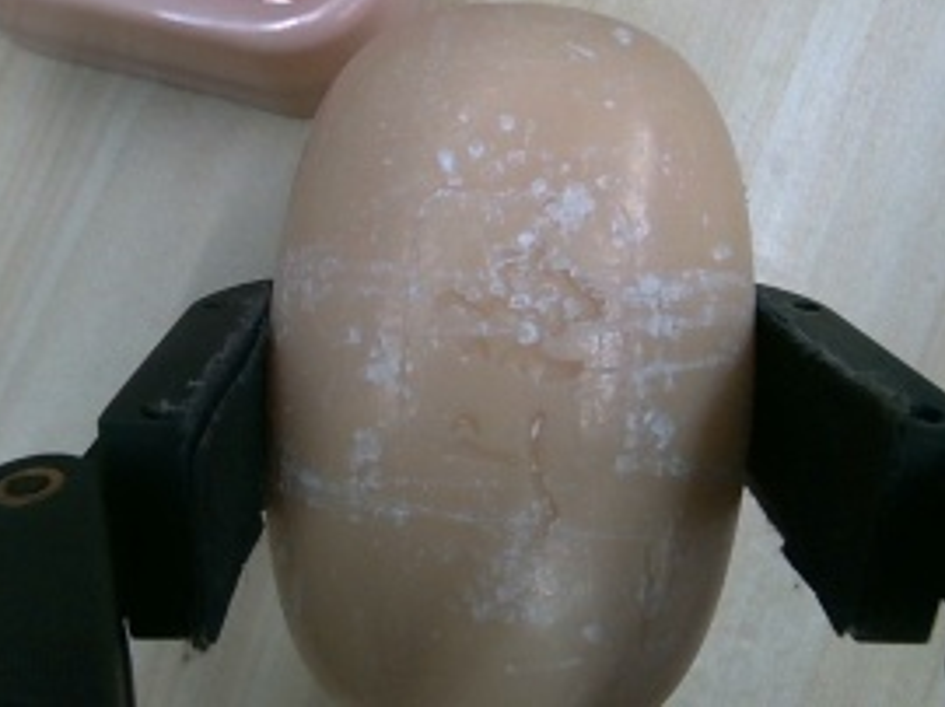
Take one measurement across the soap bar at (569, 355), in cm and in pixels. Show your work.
True size ≈ 5.1 cm
Opposite edges: (274, 355), (750, 355)
Apparent size = 750 - 274 = 476 px
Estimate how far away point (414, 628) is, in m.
0.074
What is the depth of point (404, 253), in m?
0.075
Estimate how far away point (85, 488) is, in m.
0.065
